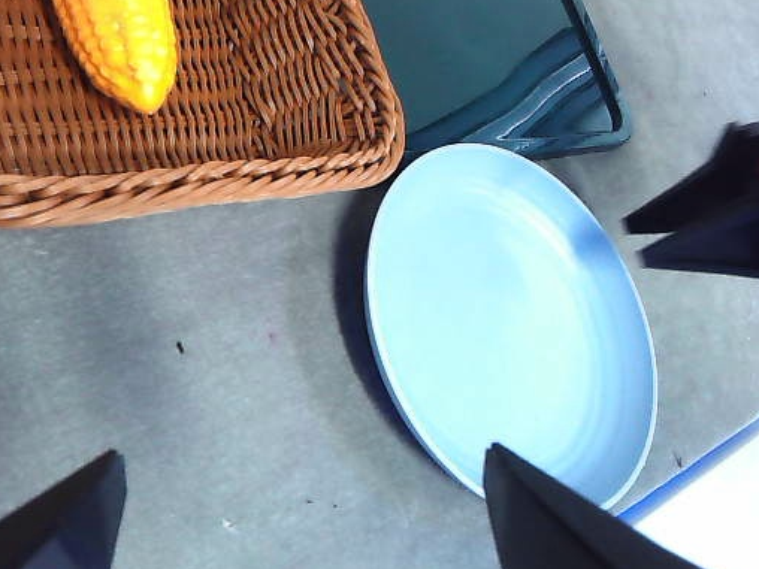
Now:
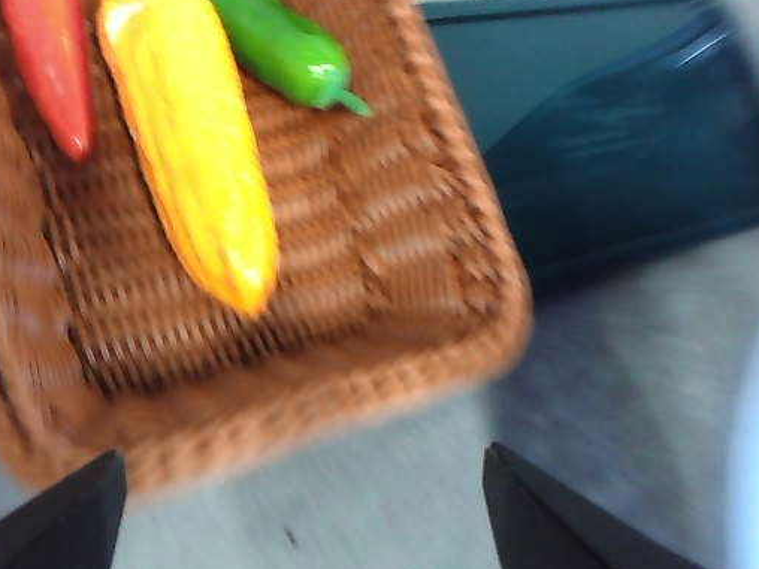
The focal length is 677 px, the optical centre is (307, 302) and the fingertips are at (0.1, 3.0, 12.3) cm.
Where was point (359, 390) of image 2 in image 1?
[258, 179]
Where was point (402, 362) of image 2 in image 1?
[297, 162]
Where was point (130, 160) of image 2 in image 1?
out of view
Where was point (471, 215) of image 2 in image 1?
[354, 53]
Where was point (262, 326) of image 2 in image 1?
[156, 149]
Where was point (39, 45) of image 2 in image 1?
out of view
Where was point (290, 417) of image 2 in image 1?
[192, 187]
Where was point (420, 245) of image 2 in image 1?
[307, 87]
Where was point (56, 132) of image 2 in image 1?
out of view
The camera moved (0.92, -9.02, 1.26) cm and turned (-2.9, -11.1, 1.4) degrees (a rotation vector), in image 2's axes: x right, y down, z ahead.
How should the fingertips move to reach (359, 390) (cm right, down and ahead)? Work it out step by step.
Match in image 1: (258, 179)
Lens distortion: small
With the camera's turn undone = (258, 179) rotated by (2.9, 11.1, -1.4) degrees = (386, 142)
Disparity in y = 142 - 390 = -248 px
Pixels from centre = 142 - 302 = -160 px
Depth = (focal length * move down - pixels from centre * move ahead) / disparity = (677 * (-9.02) - (-160) * 1.26) / (-248) = (-6106.54 - (-201.6)) / (-248) = -5904.94 / (-248) = 23.8 cm
Right of the camera = (x - centre x) * depth / focal length = (359 - 307) * 23.8 / 677 = 1.8 cm
Down from the camera = (y - centre y) * depth / focal length = (390 - 302) * 23.8 / 677 = 3.1 cm
From the fingertips = (right, down, depth) - fingertips = (1.8, 3.1, 23.8) - (0.1, 3.0, 12.3) = (1.7, 0.1, 11.5) cm
Between the fingers? no
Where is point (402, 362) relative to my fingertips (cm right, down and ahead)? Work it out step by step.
Match in image 1: (297, 162)
Lens distortion: small
With the camera's turn undone = (297, 162) rotated by (2.9, 11.1, -1.4) degrees = (426, 122)
Disparity in y = 122 - 362 = -240 px
Pixels from centre = 122 - 302 = -180 px
Depth = (focal length * move down - pixels from centre * move ahead) / disparity = (677 * (-9.02) - (-180) * 1.26) / (-240) = (-6106.54 - (-226.8)) / (-240) = -5879.74 / (-240) = 24.5 cm
Right of the camera = (x - centre x) * depth / focal length = (402 - 307) * 24.5 / 677 = 3.4 cm
Down from the camera = (y - centre y) * depth / focal length = (362 - 302) * 24.5 / 677 = 2.2 cm
From the fingertips = (right, down, depth) - fingertips = (3.4, 2.2, 24.5) - (0.1, 3.0, 12.3) = (3.3, -0.8, 12.2) cm
Between the fingers? no
